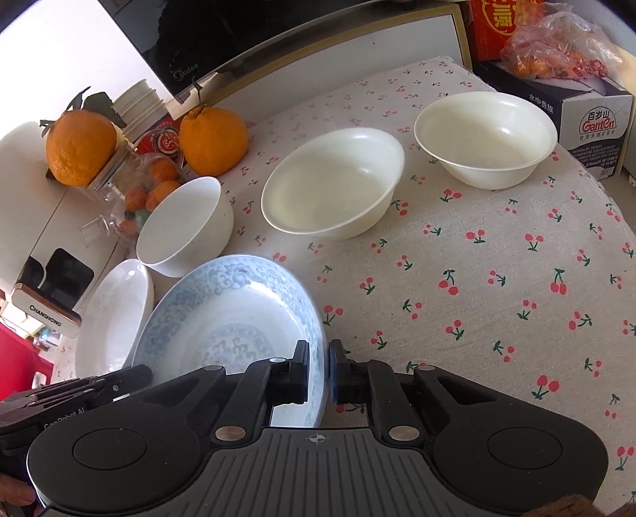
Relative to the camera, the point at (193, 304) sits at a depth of 199 mm.
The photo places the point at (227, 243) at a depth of 262 mm.
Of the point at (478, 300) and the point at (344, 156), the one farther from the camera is the point at (344, 156).
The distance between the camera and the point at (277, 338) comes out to 172 mm.
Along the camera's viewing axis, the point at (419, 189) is 218 mm out.
